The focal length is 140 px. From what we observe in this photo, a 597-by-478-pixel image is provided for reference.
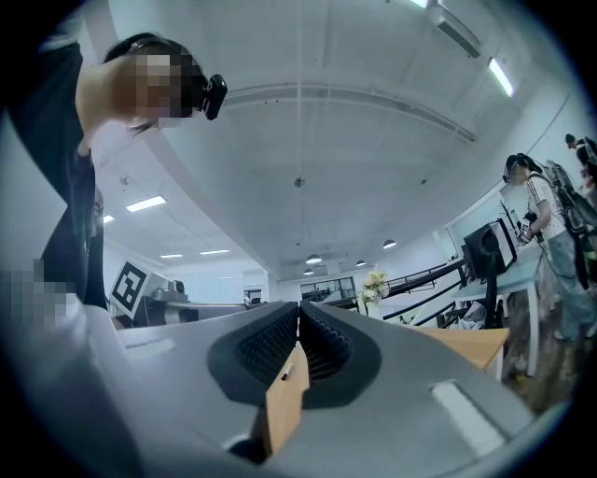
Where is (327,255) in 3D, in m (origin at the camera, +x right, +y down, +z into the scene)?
(1.304, 1.011, 6.389)

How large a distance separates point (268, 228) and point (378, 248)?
16.981ft

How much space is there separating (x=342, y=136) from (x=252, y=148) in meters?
1.686

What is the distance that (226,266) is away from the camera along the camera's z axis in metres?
5.203

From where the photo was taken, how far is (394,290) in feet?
3.363

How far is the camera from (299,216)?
413.2cm

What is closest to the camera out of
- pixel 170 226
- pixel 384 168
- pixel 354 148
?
pixel 354 148

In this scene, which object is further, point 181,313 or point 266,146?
point 266,146

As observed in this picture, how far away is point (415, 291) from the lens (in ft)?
14.181

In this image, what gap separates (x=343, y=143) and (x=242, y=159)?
1.970 m

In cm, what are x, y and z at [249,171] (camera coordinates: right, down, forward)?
(-101.5, -126.0, 264.1)

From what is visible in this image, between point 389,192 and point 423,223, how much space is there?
1.933 metres

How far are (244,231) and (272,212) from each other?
1328mm

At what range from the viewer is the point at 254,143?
2171 millimetres

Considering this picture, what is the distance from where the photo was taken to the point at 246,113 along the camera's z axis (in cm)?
169.3

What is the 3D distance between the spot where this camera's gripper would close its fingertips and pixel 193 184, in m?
1.656

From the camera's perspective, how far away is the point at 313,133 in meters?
2.192

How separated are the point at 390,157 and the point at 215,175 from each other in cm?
353.1

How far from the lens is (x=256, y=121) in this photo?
6.059 feet

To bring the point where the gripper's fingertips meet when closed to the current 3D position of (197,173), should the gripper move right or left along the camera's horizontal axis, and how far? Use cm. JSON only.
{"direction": "left", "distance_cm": 107.0}

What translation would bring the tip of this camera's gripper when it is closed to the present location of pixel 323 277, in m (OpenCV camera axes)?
(1.188, 2.166, 6.723)

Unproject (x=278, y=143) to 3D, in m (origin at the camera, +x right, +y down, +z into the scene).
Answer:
(-0.379, -1.613, 2.264)

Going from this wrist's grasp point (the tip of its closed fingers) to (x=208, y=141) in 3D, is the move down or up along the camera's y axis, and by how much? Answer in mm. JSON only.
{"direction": "up", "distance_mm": 1159}

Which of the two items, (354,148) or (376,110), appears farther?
(354,148)

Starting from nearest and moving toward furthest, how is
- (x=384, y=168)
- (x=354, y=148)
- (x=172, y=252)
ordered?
1. (x=354, y=148)
2. (x=384, y=168)
3. (x=172, y=252)

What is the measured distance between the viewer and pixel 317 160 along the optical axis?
2697mm
